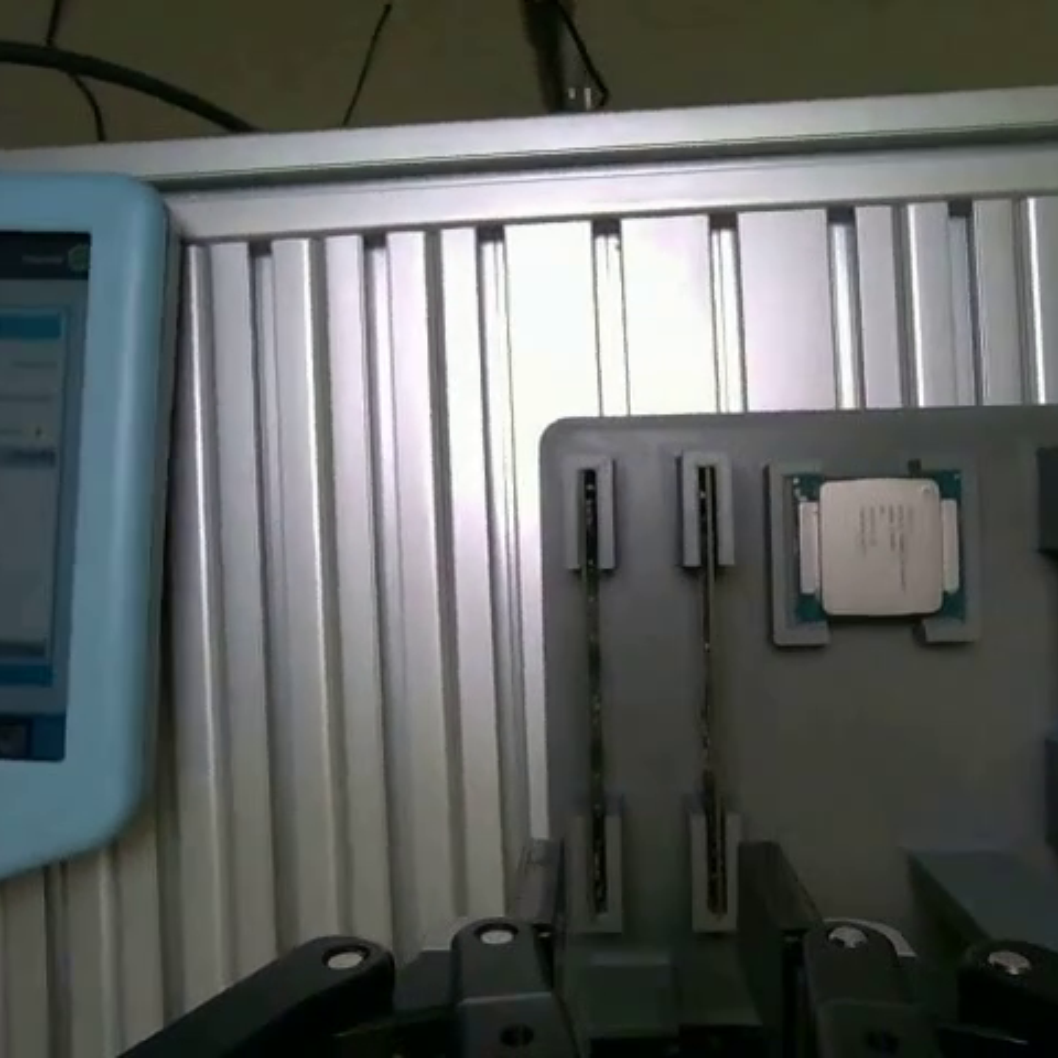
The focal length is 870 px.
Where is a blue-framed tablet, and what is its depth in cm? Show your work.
Position in the image: (25, 285)
Endpoints: (28, 175), (28, 867)
Size in the image = 867 - 175 = 692 px
Physical size: about 21.4 cm
Depth = focal length * physical size / size in the image = 870 * 21.4 / 692 = 26.9 cm
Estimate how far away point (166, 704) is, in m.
0.298
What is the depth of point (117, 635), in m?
0.262
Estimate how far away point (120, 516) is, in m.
0.264
